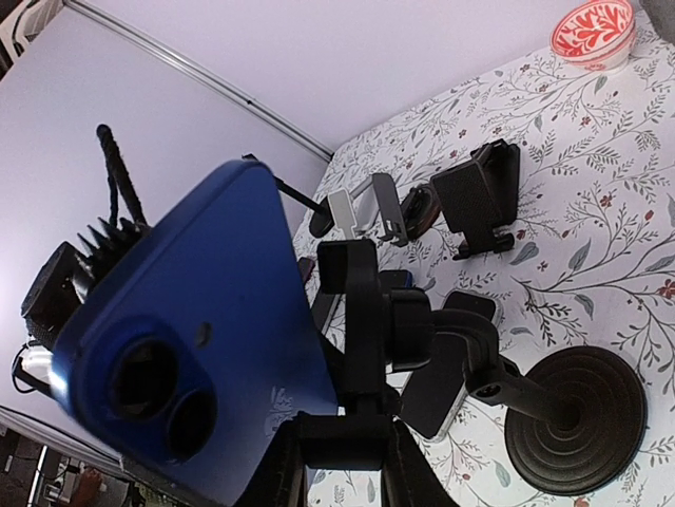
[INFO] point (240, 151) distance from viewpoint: 36.1 inches
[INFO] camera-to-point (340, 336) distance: 20.5 inches
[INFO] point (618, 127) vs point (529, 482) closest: Point (529, 482)
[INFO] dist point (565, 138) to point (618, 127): 2.6 inches
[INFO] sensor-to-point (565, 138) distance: 13.0 inches
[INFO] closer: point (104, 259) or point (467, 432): Point (104, 259)
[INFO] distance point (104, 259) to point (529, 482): 11.7 inches
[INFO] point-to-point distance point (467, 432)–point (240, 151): 33.7 inches
